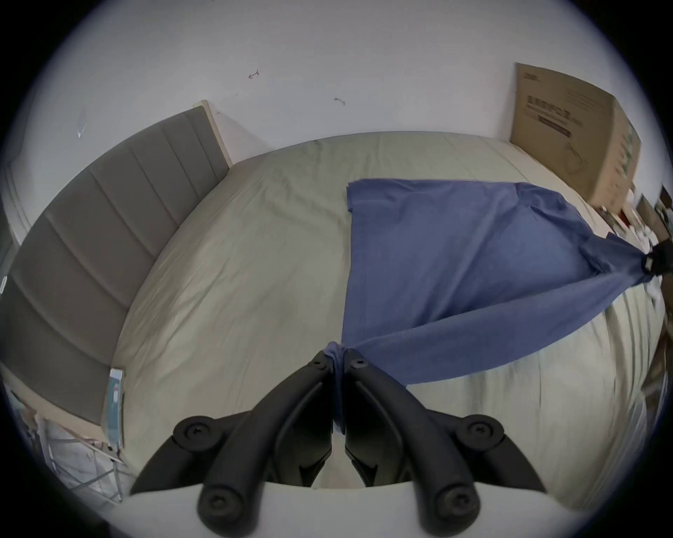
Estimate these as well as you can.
Measured from the camera, the spot at pixel (461, 132) sits behind the spot at pixel (459, 280) by 459 millimetres.
The z-distance from the camera to the spot at pixel (355, 302) is 238 millimetres.
The distance from the spot at pixel (161, 265) to the spot at pixel (459, 280) is 637 millimetres.
Between the spot at pixel (325, 99) and the spot at pixel (355, 302), the distance is 855 millimetres.
Comparing the spot at pixel (277, 257) and the spot at pixel (161, 265), the smaller distance from the camera belongs to the spot at pixel (277, 257).
Between the spot at pixel (437, 172) and the spot at pixel (325, 99), the lens is nearest to the spot at pixel (437, 172).
